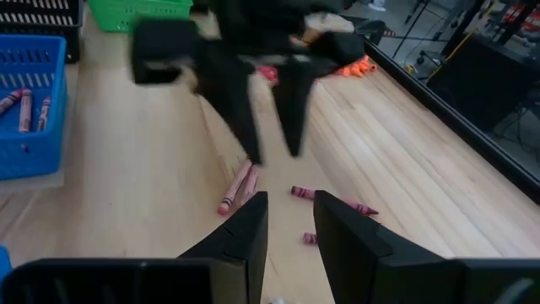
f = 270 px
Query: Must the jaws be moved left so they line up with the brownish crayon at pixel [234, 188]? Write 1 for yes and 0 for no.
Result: 1
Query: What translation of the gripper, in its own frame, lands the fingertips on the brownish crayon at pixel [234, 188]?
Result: left 1.8 inches, down 2.7 inches, forward 5.5 inches
